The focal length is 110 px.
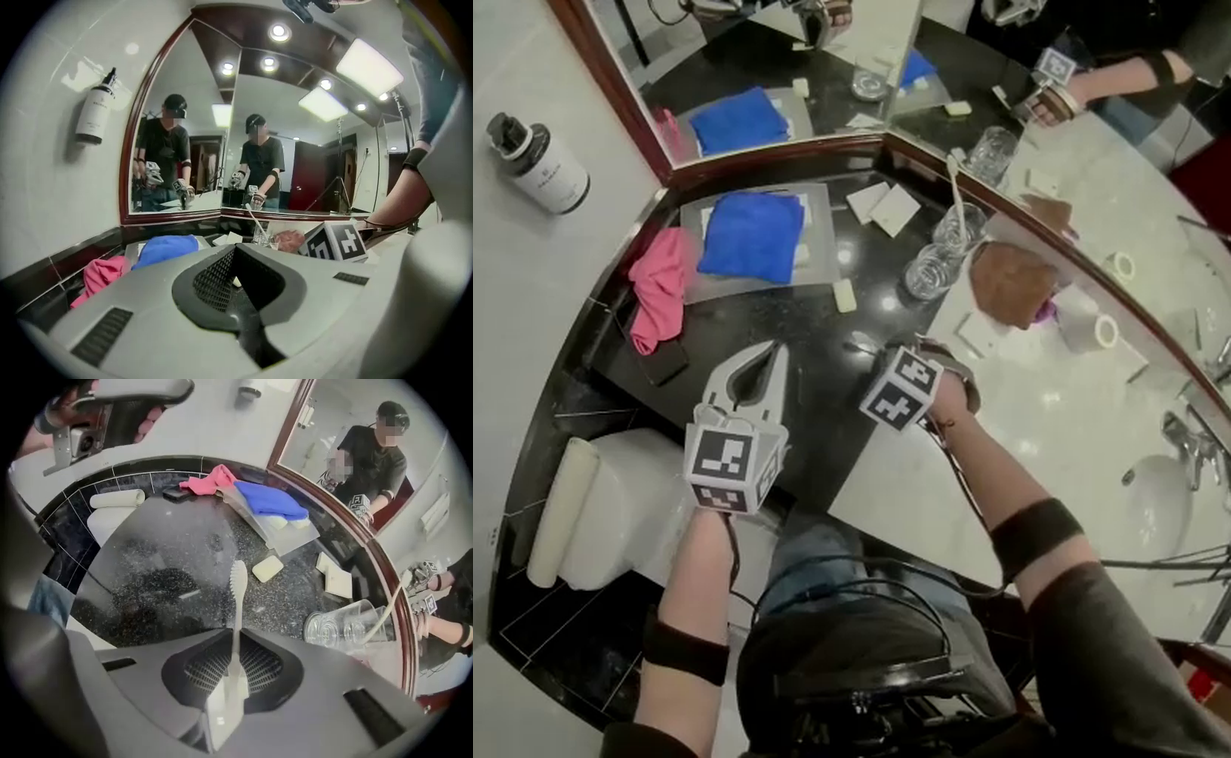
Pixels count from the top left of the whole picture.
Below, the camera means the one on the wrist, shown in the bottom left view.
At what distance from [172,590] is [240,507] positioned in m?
0.225

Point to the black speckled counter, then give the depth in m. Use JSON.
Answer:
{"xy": [176, 557], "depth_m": 0.173}

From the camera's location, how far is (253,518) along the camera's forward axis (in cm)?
19.4

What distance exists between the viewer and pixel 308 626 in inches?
6.06

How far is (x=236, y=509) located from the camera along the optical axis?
268 millimetres

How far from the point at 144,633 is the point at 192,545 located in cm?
15.7

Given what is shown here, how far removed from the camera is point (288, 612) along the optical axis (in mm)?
166

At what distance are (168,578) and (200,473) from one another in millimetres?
423

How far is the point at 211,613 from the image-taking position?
0.142 meters

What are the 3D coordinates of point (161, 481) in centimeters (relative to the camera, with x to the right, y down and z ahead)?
(-32.6, -38.4, 34.3)

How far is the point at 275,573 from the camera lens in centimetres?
18.3

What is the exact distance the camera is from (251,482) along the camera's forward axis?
1.160ft

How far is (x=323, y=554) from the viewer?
0.833 ft

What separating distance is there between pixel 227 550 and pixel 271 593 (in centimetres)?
10.9

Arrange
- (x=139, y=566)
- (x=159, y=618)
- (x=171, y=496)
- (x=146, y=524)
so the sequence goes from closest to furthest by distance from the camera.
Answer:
1. (x=159, y=618)
2. (x=139, y=566)
3. (x=146, y=524)
4. (x=171, y=496)

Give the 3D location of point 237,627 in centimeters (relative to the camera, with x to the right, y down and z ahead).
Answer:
(0.0, 5.6, 10.4)

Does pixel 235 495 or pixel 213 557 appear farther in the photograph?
pixel 235 495

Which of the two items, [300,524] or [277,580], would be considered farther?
[300,524]

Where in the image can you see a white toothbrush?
[238, 589]
